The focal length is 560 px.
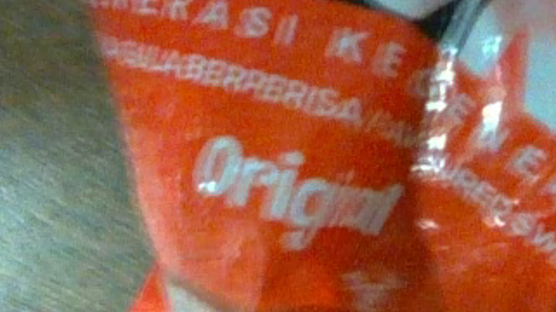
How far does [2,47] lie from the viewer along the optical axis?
0.121 meters

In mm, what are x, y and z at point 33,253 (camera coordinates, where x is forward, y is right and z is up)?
(122, -48, -20)

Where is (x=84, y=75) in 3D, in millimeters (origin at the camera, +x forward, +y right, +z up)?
(119, -37, 16)

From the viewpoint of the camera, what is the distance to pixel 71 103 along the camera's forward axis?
119mm

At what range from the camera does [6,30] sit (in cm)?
12.0

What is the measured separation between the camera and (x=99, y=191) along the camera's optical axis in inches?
4.70

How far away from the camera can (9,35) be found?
12.0cm

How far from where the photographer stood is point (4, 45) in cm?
12.0

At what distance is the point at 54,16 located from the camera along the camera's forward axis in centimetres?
11.9

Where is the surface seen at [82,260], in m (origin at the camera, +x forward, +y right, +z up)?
(0.121, -0.039, -0.021)

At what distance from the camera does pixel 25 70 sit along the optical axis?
12.0cm

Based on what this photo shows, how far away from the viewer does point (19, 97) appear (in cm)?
12.1
